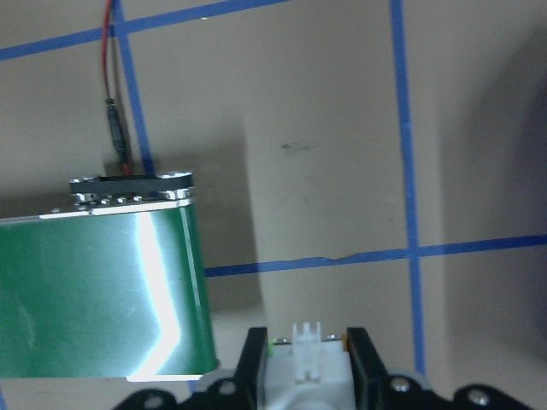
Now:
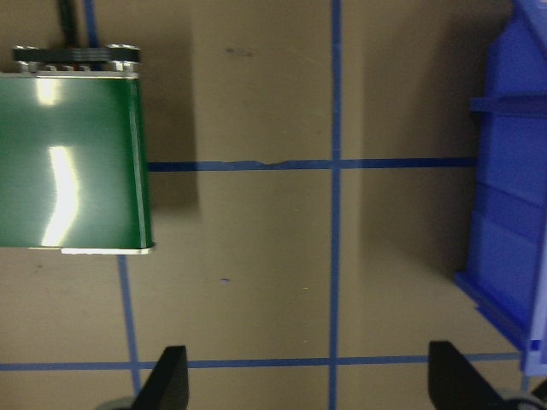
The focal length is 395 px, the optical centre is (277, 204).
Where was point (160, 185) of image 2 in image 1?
[220, 290]
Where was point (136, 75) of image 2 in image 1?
[189, 201]
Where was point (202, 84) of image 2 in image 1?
[257, 185]
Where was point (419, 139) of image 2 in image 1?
[509, 217]
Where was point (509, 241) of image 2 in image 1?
out of view
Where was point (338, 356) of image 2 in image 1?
out of view
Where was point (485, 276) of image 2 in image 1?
out of view
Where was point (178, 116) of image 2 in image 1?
[235, 219]
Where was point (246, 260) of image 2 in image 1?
hidden
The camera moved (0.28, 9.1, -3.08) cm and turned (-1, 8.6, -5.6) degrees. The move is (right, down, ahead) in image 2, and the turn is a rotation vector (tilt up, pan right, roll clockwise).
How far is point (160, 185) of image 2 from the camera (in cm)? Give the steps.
In image 1: (220, 290)
Lens distortion: small
Corrected for the turn = (220, 290) rotated by (1, -8.6, 5.6) degrees = (150, 277)
Disparity in y = 277 − 185 = 92 px
Pixels from centre = 277 − 204 = 73 px
Depth = (focal length × move down − pixels from centre × move ahead) ÷ disparity = (395 × 9.1 − 73 × (-3.08)) ÷ 92 = (3594.5 − (-224.84)) ÷ 92 = 3819.34 ÷ 92 = 41.5 cm
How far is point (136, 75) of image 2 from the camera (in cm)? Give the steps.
In image 1: (189, 201)
Lens distortion: small
Corrected for the turn = (189, 201) rotated by (1, -8.6, 5.6) degrees = (125, 182)
Disparity in y = 182 − 75 = 107 px
Pixels from centre = 182 − 204 = -22 px
Depth = (focal length × move down − pixels from centre × move ahead) ÷ disparity = (395 × 9.1 − (-22) × (-3.08)) ÷ 107 = (3594.5 − 67.76) ÷ 107 = 3526.74 ÷ 107 = 33.0 cm
